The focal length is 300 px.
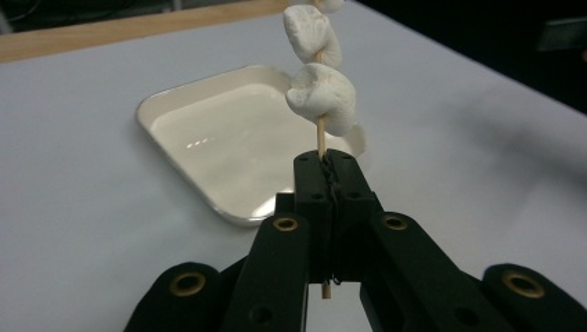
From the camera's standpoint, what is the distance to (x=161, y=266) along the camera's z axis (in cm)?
17.3

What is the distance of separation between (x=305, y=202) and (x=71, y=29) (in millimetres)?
425

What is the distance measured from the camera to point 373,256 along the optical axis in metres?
0.07

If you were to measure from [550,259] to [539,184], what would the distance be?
0.09 meters

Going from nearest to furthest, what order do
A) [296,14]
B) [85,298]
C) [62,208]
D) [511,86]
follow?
[296,14] → [85,298] → [62,208] → [511,86]

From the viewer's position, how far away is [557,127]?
0.38 m

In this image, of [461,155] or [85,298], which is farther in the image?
[461,155]

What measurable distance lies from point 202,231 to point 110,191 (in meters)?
0.07

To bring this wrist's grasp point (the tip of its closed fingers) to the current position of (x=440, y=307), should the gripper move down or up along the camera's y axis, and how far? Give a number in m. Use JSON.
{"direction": "down", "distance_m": 0.017}

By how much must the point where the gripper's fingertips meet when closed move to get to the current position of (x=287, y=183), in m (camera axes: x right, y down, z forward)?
(-0.014, 0.007, 0.118)

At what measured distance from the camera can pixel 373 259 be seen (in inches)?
2.82

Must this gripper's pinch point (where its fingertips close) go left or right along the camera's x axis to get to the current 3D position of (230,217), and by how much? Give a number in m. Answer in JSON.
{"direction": "left", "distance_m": 0.049}

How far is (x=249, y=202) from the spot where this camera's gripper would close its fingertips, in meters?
0.11

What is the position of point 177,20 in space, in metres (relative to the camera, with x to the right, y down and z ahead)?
(-0.159, -0.202, 0.414)

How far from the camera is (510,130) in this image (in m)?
0.35

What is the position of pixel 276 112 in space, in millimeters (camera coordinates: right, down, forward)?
(-15, -51, 287)

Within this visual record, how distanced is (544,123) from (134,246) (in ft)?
1.55

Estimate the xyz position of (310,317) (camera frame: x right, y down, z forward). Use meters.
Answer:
(0.011, 0.086, 0.168)

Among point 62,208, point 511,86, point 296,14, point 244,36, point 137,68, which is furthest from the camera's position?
point 511,86

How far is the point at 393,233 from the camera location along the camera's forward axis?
69mm

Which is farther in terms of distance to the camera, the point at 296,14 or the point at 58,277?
the point at 58,277

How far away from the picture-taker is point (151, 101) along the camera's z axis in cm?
24.3

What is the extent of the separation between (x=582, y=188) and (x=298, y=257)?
1.240ft

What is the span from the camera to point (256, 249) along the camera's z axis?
0.208 ft

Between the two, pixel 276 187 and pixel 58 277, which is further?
pixel 276 187

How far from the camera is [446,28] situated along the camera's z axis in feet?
2.41

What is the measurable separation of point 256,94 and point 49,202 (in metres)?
0.19
